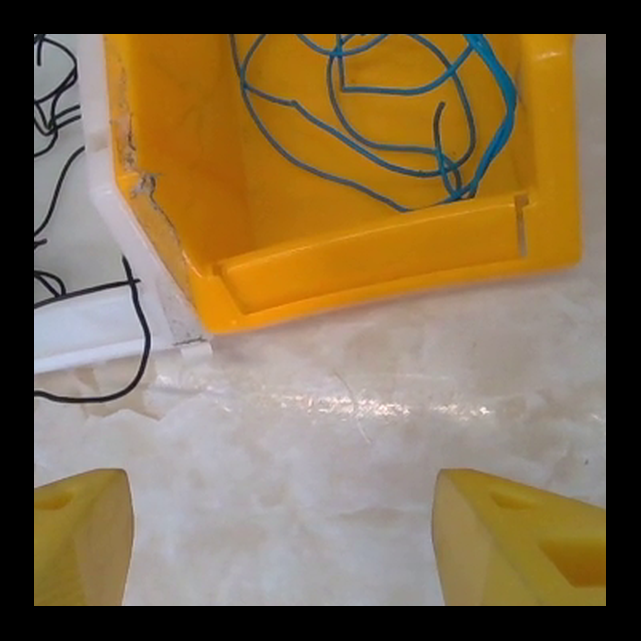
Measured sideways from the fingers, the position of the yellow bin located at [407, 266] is 3.8cm right.
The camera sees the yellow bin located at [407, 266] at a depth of 18.9cm.
